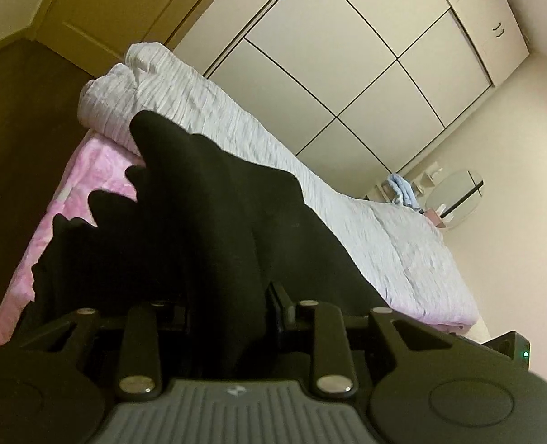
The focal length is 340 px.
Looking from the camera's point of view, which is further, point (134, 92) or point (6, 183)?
point (6, 183)

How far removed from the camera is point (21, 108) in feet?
3.738

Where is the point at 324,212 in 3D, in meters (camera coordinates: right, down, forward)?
(0.188, -0.035, 1.232)

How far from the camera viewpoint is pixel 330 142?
2449 millimetres

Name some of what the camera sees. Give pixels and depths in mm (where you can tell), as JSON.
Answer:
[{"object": "pink bed sheet", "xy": [42, 243]}, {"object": "black garment", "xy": [197, 207]}, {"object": "rumpled white duvet", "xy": [242, 130], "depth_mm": 1056}]

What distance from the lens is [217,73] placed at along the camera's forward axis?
1.933 m

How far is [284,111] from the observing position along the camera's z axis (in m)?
2.212

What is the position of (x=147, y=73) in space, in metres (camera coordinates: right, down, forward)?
(-0.317, -0.381, 0.758)

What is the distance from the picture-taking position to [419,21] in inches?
74.21

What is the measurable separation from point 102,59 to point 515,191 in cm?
290.5

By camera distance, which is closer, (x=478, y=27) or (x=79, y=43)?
(x=79, y=43)

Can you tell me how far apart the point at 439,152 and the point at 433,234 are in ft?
3.565

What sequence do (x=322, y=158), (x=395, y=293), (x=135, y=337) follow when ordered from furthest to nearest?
(x=322, y=158), (x=395, y=293), (x=135, y=337)

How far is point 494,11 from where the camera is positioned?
1.827m

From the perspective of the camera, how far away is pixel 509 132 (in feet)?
7.049

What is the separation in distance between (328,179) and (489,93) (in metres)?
1.693

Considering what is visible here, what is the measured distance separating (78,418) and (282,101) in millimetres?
2271

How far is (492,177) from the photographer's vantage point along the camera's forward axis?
2.171 meters
